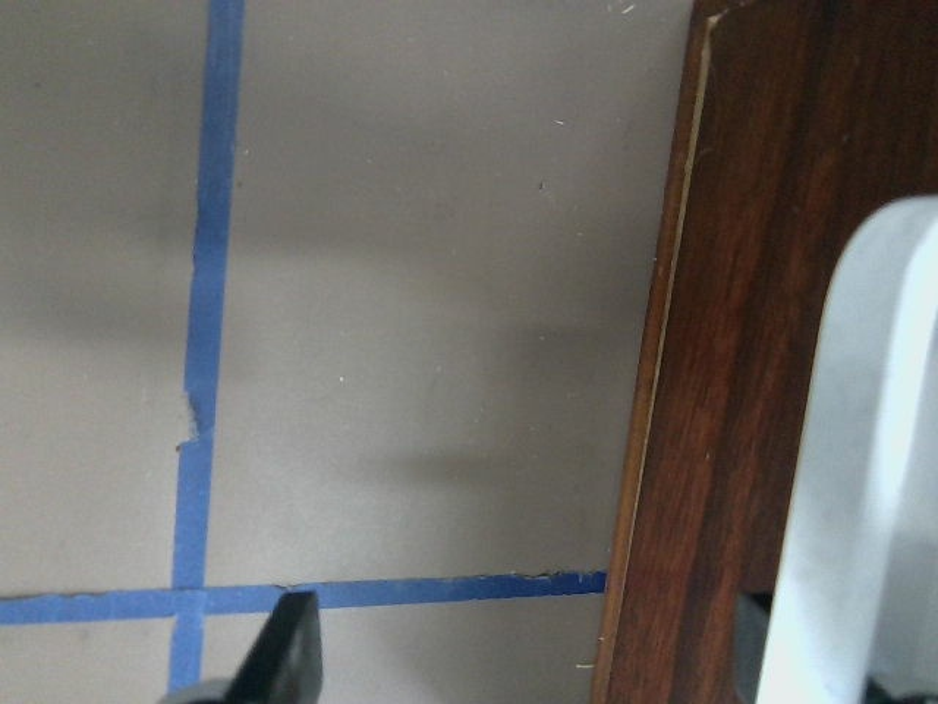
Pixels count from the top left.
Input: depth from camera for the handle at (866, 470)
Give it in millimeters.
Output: 101
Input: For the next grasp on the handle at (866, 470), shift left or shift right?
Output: right
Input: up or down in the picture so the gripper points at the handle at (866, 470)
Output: up
